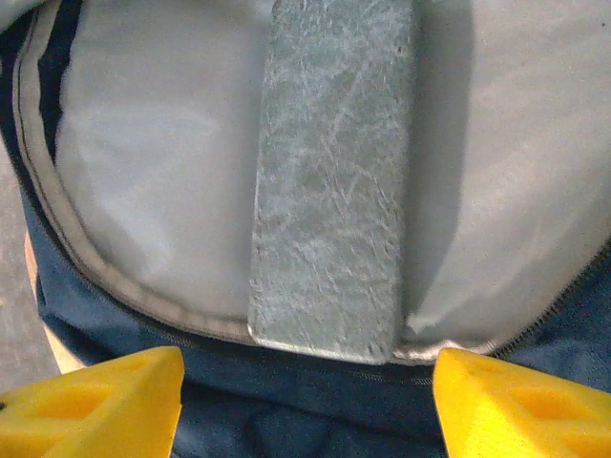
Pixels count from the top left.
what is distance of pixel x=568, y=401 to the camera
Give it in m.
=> Approximately 0.068 meters.
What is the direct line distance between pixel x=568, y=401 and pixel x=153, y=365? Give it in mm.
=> Approximately 81 millimeters.
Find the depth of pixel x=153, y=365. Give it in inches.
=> Approximately 3.1 inches.
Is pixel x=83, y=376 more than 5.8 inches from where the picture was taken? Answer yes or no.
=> No.
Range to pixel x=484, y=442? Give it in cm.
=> Approximately 7.0 centimeters.
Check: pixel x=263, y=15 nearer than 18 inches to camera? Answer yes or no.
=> Yes.
